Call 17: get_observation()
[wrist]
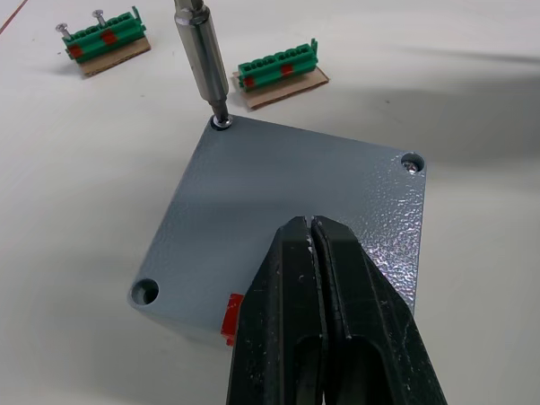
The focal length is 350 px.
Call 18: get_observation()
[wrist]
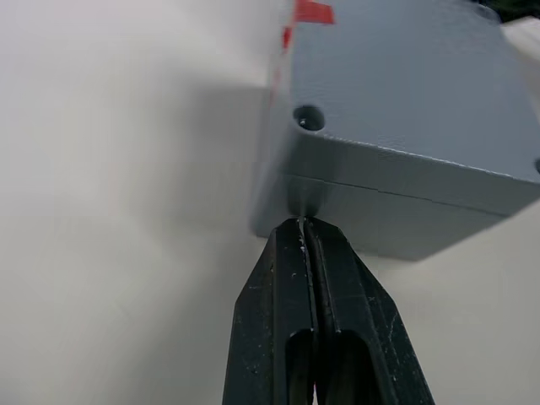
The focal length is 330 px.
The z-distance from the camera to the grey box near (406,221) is 9.5 centimetres.
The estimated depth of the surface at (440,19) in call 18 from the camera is 10.2 centimetres.
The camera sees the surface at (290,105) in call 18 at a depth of 7.1 centimetres.
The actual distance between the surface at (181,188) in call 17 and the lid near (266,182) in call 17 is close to 2.7 centimetres.
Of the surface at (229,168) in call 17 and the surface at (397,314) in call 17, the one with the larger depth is the surface at (229,168) in call 17.
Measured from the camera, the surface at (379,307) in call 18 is 6.2 centimetres away.
